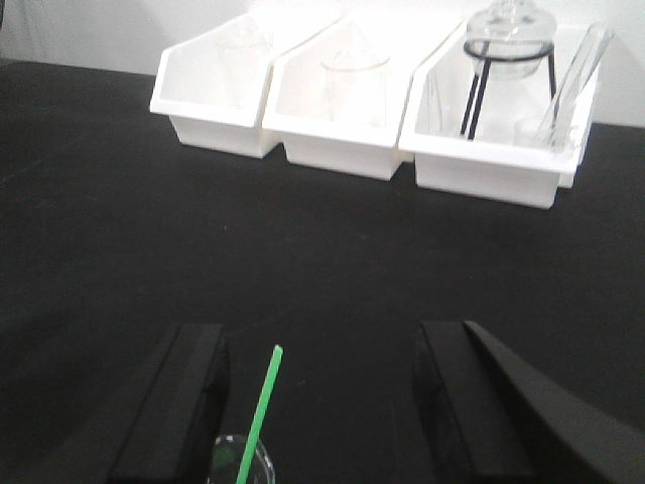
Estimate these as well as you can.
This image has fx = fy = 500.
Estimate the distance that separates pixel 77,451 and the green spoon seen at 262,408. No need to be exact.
It comes to 18 cm.
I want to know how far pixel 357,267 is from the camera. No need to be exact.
Looks like 42 cm.
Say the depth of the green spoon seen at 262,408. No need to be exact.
The camera is 24 cm from the green spoon seen at 262,408.
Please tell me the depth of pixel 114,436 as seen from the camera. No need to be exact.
I'd say 8 cm.
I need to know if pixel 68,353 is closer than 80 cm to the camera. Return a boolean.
True
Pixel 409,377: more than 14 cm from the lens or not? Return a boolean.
True
